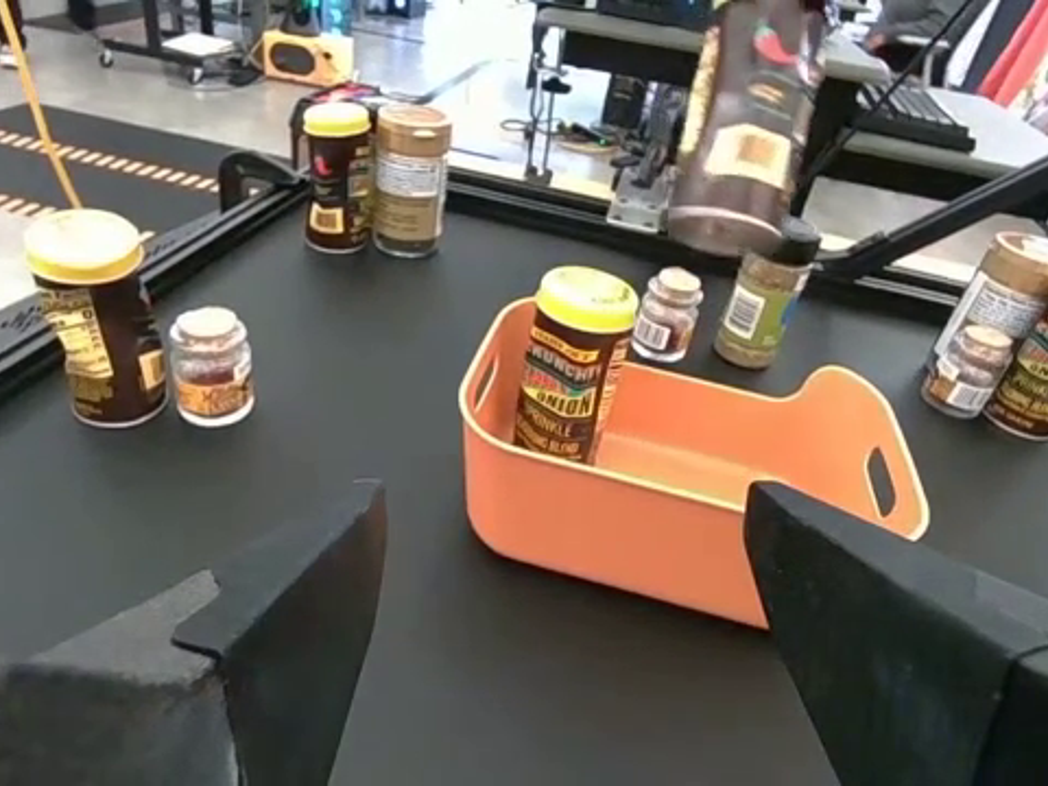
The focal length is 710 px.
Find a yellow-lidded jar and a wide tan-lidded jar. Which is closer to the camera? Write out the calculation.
Yellow-lidded jar: pixel (588, 302), depth ≈ 33.4 cm
Wide tan-lidded jar: pixel (413, 127), depth ≈ 54.3 cm
Compare the depths: 33.4 < 54.3
Closer to the camera: yellow-lidded jar
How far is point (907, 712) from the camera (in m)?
0.070
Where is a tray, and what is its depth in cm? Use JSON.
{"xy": [627, 522], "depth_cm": 29.6}
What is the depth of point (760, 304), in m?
0.499
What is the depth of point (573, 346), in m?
0.340
